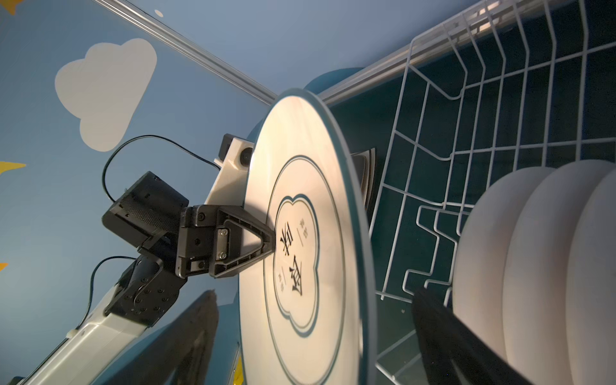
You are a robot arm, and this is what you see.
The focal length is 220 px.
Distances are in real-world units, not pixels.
Straight-line distance, point (146, 229) to point (201, 260): 3 inches.
The picture puts point (146, 229) at a depth of 9 inches.
The picture puts point (243, 36) at a depth of 23 inches.
Along the camera's viewing axis, point (201, 260) is 8 inches out.
The distance between the camera and point (546, 239) comes out to 5 inches.
From where the picture was taken, point (93, 43) is about 22 inches away.
